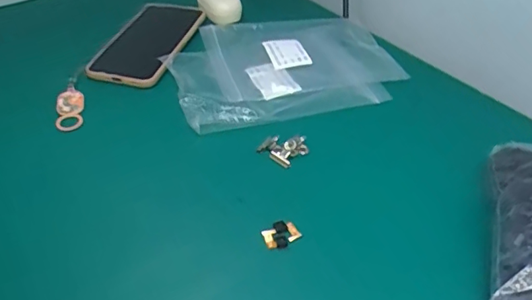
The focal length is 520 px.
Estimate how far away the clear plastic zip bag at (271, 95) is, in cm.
55.2
